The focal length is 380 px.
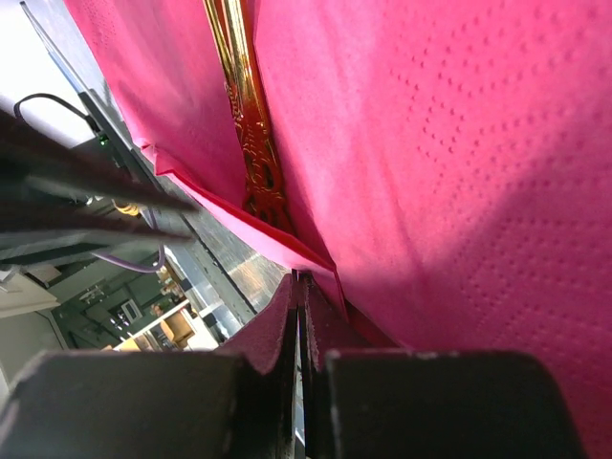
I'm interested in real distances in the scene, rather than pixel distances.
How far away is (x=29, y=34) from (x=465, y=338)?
78.6cm

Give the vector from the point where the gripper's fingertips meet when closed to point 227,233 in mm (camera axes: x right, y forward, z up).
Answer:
(-48, 91, 19)

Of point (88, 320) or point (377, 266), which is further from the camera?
point (88, 320)

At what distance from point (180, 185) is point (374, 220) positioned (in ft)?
0.356

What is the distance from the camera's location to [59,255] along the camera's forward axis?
158 mm

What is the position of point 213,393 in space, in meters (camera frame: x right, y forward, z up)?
(-0.008, 0.032, -0.014)

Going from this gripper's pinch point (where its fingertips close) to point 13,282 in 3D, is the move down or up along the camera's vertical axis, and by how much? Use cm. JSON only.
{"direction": "down", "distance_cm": 11.2}

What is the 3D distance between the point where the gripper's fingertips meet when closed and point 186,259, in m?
0.454

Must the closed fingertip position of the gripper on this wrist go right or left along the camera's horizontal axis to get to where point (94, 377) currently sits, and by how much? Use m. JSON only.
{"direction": "left", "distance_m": 0.017}

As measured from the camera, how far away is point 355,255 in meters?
0.100

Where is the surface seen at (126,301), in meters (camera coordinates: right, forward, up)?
(-2.232, 4.673, -0.896)

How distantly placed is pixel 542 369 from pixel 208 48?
0.359ft

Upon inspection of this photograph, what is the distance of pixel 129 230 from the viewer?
14.3 cm

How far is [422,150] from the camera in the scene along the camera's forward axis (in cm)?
6.4

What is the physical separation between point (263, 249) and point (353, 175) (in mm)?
71

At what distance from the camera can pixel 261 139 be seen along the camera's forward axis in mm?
106

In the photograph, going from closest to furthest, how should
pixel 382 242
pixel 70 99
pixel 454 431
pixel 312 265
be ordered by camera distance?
pixel 454 431 < pixel 382 242 < pixel 312 265 < pixel 70 99

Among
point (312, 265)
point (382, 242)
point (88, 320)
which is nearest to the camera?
point (382, 242)

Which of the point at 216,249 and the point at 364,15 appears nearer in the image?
the point at 364,15

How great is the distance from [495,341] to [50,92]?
2.748 ft

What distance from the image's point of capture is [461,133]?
56 mm

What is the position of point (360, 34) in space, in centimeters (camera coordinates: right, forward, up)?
(0.9, 6.0, 3.2)

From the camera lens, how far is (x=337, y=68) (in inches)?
2.68

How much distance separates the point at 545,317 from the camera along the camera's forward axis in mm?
62

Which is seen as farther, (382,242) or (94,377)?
(382,242)

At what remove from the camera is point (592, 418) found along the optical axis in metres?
0.065
